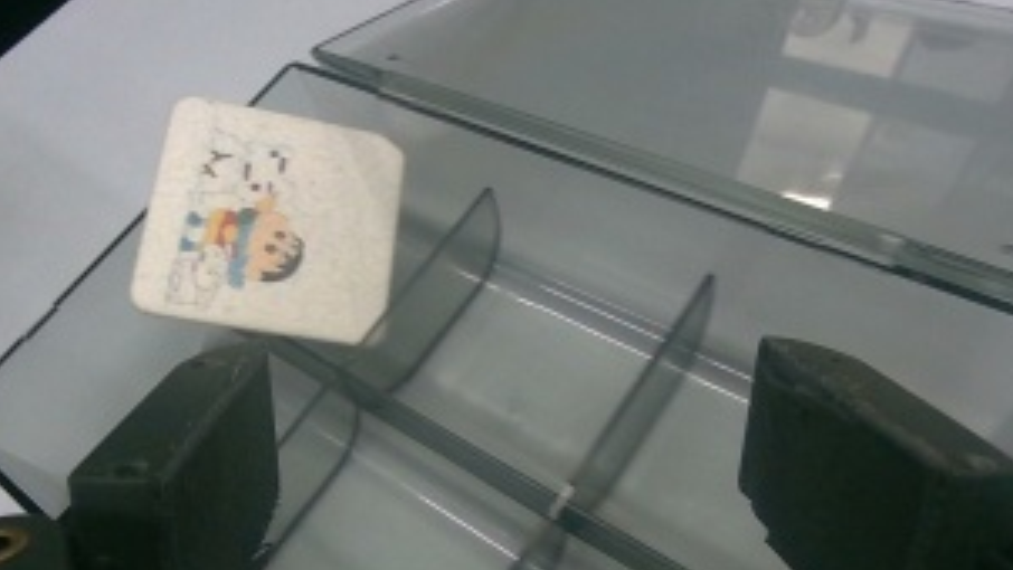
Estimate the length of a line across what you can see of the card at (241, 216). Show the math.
True span ≈ 5.6 cm
Edges: (152, 202), (394, 242)
Span in the image = √((394 − 152)² + (242 − 202)²) = 245 px
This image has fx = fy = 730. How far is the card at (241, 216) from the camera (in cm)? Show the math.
Distance = focal length × true span / span in the image = 730 × 5.6 / 245 = 16.7 cm
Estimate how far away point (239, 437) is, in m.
0.09
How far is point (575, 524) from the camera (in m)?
0.16
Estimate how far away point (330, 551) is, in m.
0.17
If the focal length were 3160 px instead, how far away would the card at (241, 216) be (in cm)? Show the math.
Distance = focal length × true span / span in the image = 3160 × 5.6 / 245 = 72.2 cm
